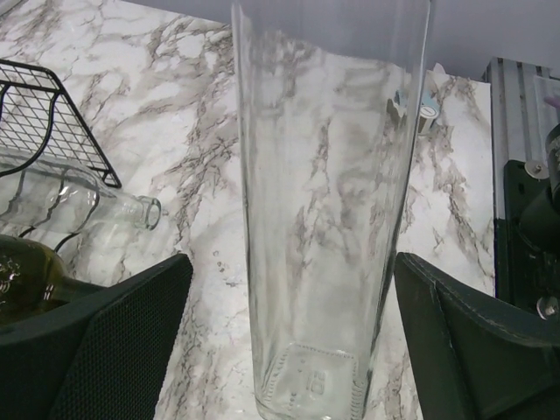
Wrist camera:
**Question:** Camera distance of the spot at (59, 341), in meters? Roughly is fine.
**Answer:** 0.07 m

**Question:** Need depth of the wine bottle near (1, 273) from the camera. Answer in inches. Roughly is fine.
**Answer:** 11 in

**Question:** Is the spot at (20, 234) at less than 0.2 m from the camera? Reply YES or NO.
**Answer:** NO

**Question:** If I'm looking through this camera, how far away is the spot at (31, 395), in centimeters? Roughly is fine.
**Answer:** 7 cm

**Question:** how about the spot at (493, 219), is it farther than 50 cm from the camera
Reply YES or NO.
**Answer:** NO

